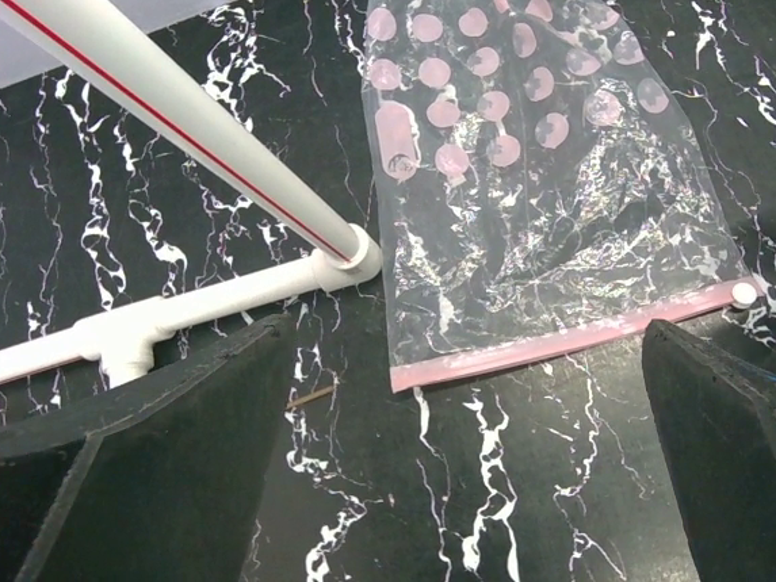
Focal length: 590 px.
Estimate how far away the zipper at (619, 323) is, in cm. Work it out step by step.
Physical size ≈ 25.9 cm
Opposite edges: (392, 383), (762, 287)
Apparent size = √((762 − 392)² + (383 − 287)²) = 382 px
Depth = focal length × physical size / apparent size = 590 × 25.9 / 382 = 40.0 cm
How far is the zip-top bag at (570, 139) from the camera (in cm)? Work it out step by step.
Physical size ≈ 23.9 cm
Opposite edges: (377, 184), (683, 114)
Apparent size = √((683 − 377)² + (184 − 114)²) = 314 px
Depth = focal length × physical size / apparent size = 590 × 23.9 / 314 = 44.9 cm
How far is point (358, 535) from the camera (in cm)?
39.5
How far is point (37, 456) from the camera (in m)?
0.064
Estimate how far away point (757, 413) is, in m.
0.090
